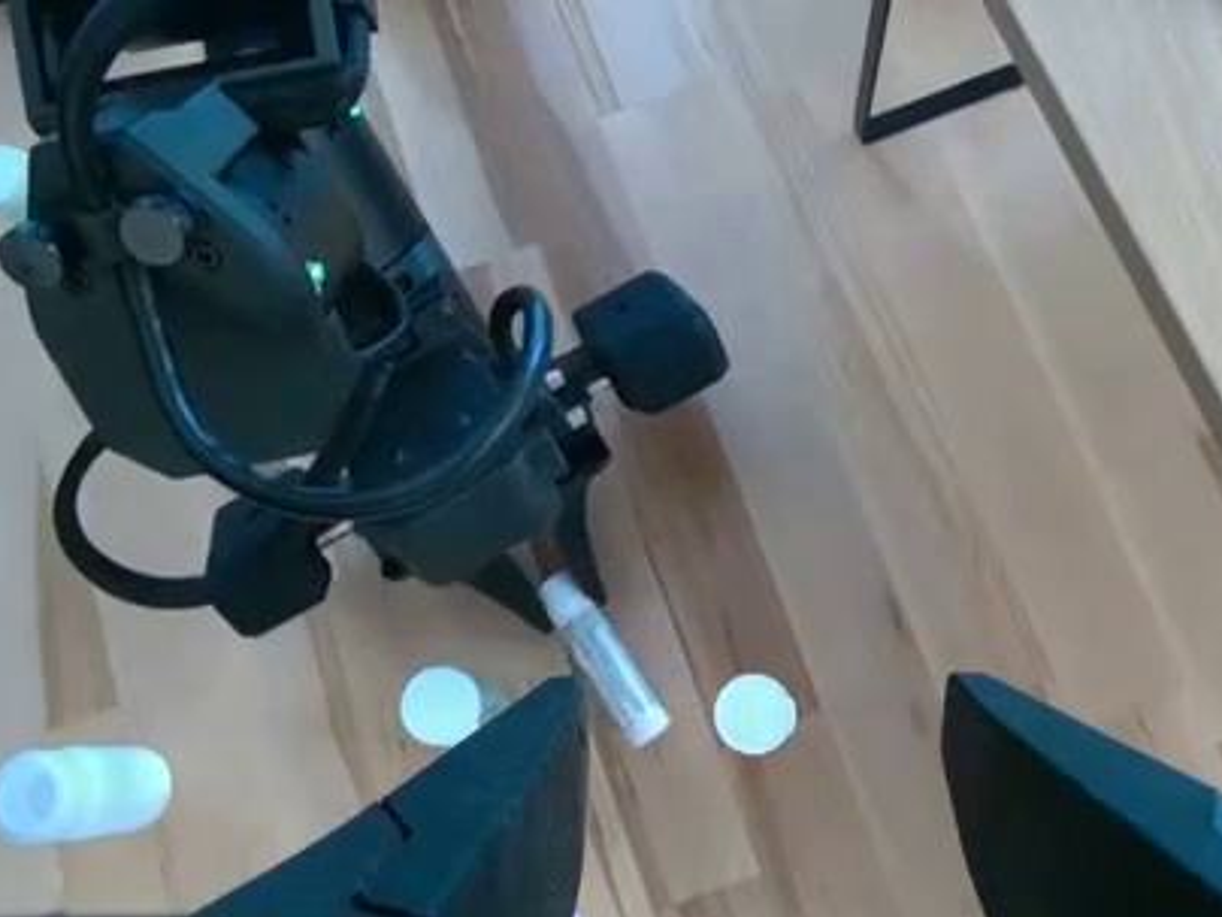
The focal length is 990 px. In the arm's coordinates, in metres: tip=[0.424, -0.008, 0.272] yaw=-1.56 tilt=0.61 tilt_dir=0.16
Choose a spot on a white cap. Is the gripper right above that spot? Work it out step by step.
White cap: pixel (751, 700)
Going straight down, the gripper lands at: (790, 767)
Error right in the image ≈ -0.013 m
Error up in the image ≈ 0.020 m
Image right, in the arm's axes = (cos(yaw), sin(yaw)) = (cos(-1.56), sin(-1.56)) = (0.011, -1.000)
Image up, in the arm's axes = (-sin(yaw), cos(yaw)) = (1.000, 0.011)
Move = error right · image right + error up · image up = -0.013 · (0.011, -1.000) + 0.020 · (1.000, 0.011) = (0.020, 0.013) m
Goal = tip + move = (0.424, -0.008) + (0.020, 0.013) = (0.444, 0.005) m
Distance to move = √(0.020² + 0.013²) = 0.024 m
Lined up (within 0.02 m)? 0.024 ≥ 0.02, so no
